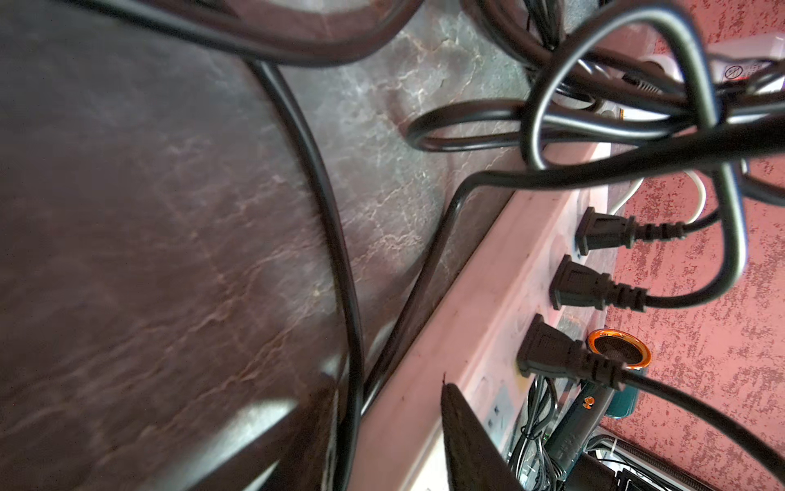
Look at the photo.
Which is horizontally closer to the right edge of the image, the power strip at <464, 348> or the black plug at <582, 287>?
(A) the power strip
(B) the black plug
B
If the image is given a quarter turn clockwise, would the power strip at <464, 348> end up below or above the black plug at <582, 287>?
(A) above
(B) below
A
